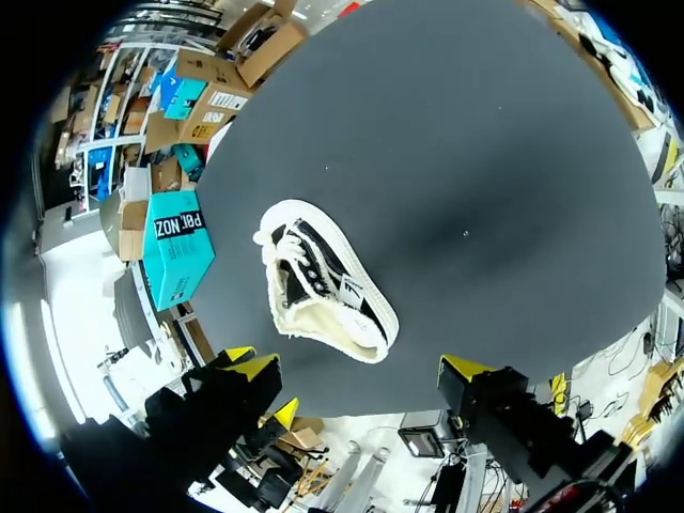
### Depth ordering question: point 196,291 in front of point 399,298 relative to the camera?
no

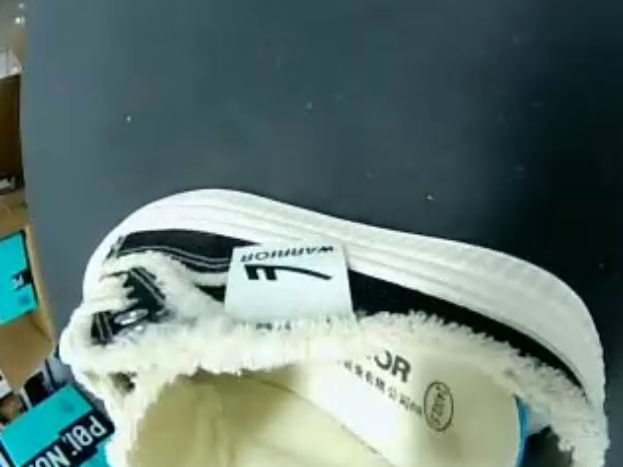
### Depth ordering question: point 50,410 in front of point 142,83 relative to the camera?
no

